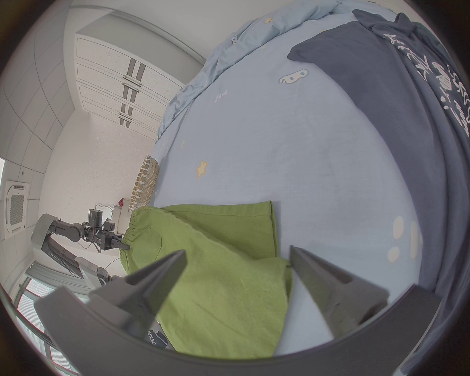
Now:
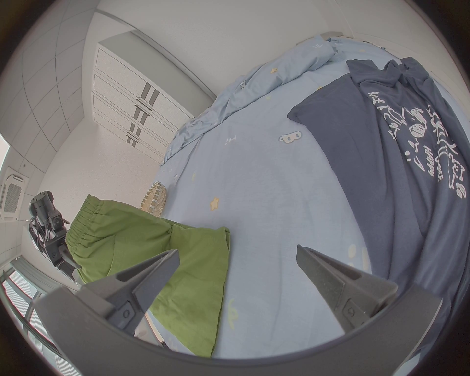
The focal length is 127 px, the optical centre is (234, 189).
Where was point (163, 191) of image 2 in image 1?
[153, 165]
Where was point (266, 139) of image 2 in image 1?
[263, 84]
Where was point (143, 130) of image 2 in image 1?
[135, 109]
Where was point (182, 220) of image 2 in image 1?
[171, 195]
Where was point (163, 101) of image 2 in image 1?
[152, 74]
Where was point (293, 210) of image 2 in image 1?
[304, 164]
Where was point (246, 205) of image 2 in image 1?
[238, 164]
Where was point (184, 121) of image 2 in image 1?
[176, 92]
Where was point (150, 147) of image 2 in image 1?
[144, 125]
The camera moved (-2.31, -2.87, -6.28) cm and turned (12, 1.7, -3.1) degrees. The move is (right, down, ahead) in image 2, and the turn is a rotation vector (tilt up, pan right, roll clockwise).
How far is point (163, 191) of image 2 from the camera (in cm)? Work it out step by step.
Same point in image 1: (153, 165)
Lens distortion: too large to triangulate
Depth ≈ 53.7 cm
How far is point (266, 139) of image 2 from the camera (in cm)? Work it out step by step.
Same point in image 1: (263, 84)
Lens distortion: too large to triangulate
Depth ≈ 30.1 cm
